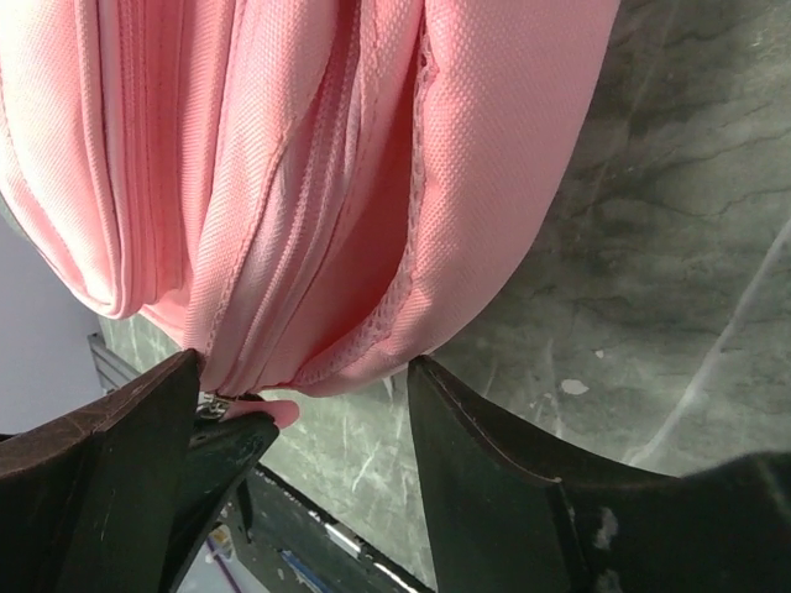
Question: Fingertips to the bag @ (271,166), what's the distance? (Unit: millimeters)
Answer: approx 64 millimeters

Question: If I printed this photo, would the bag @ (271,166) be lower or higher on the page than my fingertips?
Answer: higher

